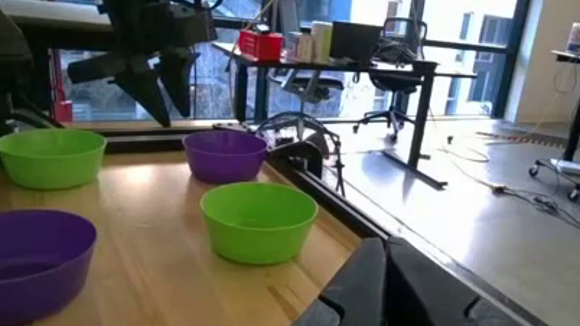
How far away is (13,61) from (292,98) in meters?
3.023

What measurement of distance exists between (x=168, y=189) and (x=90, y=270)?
0.653 feet

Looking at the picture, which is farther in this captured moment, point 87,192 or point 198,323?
point 87,192

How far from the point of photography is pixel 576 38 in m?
3.272

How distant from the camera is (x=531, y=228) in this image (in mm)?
2671

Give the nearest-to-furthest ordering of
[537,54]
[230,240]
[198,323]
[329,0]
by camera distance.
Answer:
[198,323], [230,240], [329,0], [537,54]

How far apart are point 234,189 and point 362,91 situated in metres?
3.878

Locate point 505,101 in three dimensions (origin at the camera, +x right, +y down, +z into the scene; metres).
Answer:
(2.521, -0.718, 5.224)

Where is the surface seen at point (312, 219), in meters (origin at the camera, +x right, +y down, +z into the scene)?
(0.023, 0.056, 0.459)

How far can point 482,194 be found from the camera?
10.372ft

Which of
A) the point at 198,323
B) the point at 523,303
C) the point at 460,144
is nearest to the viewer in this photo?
the point at 198,323

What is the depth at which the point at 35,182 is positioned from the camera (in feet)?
1.893

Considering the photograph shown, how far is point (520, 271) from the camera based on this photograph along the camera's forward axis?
2.184m

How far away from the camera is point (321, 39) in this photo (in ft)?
8.435

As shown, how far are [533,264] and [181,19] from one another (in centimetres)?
232.8

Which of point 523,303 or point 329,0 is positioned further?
point 329,0

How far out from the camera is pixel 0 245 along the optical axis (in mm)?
419

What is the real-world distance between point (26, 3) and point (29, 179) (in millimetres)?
905

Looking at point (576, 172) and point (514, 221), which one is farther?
point (576, 172)

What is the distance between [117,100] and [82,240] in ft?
10.297

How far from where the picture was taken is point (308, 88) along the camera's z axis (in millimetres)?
3448

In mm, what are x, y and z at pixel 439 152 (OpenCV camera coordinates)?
(1318, -95, 3998)

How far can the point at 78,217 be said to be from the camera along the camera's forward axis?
42.2 centimetres
